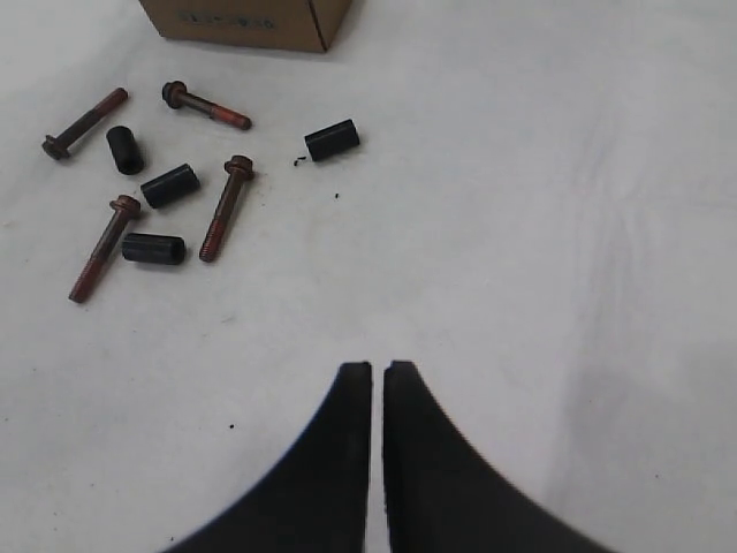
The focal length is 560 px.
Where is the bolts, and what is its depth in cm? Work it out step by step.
Position in the image: (225, 207)
Opposite edges: (213, 260), (243, 156)
Span in the image = sqrt((243 - 213)^2 + (260 - 156)^2) = 108 px
Physical span ≈ 7.2 cm
Depth = focal length * physical span / span in the image = 560 * 7.2 / 108 = 37.3 cm
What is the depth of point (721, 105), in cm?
34.9
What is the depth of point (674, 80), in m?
0.36
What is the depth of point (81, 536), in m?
0.28
